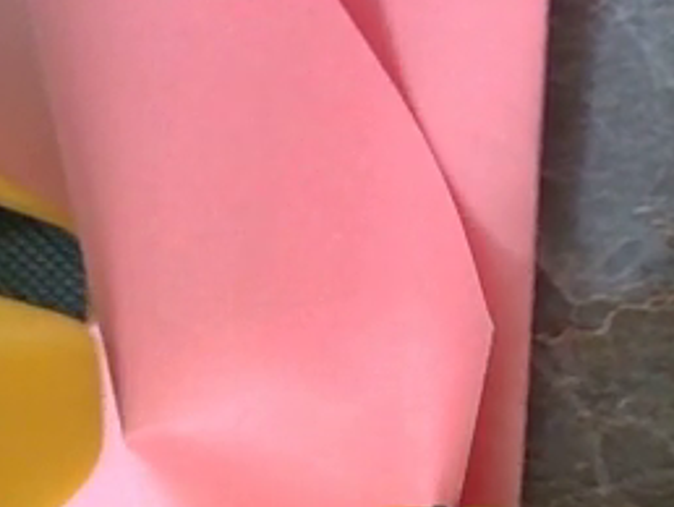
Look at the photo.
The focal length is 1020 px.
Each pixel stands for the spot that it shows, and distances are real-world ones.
the spot at (338, 84) ↔ the spot at (643, 267) distance: 0.031 m
the spot at (500, 320) ↔ the spot at (641, 239) distance: 0.015 m
the spot at (604, 66) ↔ the spot at (6, 233) distance: 0.077 m
more distant: the spot at (500, 320) or the spot at (6, 233): the spot at (6, 233)
